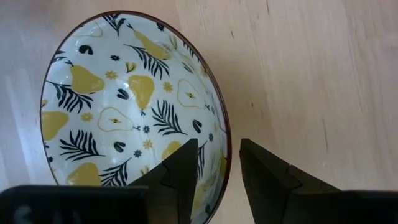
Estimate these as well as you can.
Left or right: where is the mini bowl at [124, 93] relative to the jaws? left
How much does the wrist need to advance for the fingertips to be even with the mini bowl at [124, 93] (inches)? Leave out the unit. 1.7
